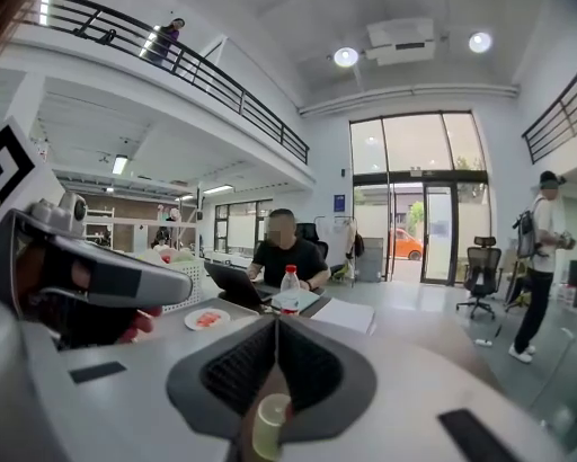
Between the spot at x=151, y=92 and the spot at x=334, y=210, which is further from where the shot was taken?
I'd go with the spot at x=334, y=210.
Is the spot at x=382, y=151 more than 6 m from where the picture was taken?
no
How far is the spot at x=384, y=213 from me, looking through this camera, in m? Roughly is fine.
Its depth is about 3.7 m.
